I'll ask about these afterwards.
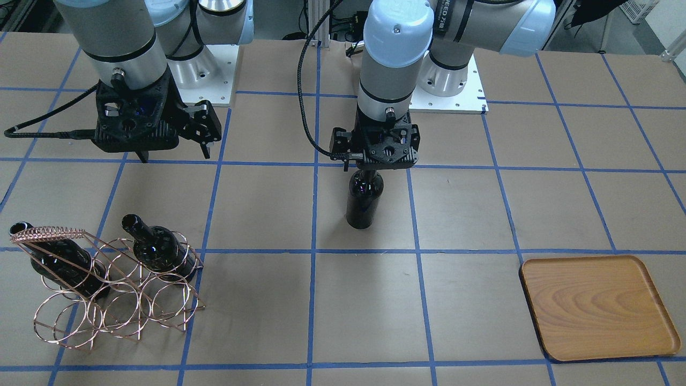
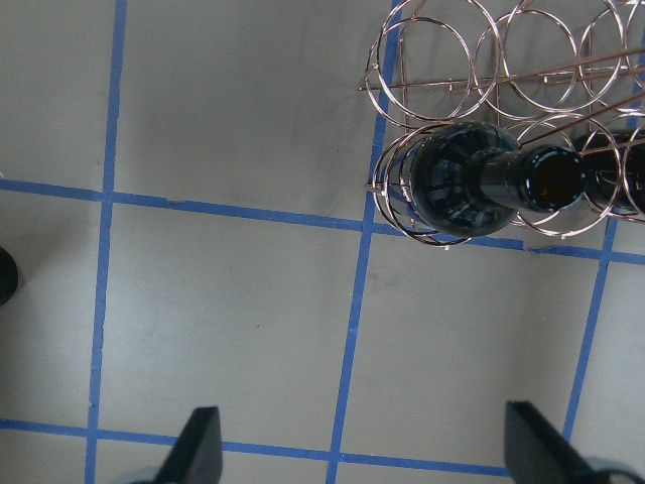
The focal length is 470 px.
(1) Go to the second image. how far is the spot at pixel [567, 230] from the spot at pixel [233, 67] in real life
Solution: 35.2 cm
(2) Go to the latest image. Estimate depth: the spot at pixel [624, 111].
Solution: 43.0 cm
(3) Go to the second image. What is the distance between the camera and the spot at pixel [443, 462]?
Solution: 48.3 cm
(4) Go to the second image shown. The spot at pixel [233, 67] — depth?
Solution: 42.0 cm
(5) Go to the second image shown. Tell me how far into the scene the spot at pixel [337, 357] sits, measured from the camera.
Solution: 46.2 cm
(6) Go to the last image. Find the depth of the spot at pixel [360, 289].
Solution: 45.4 cm
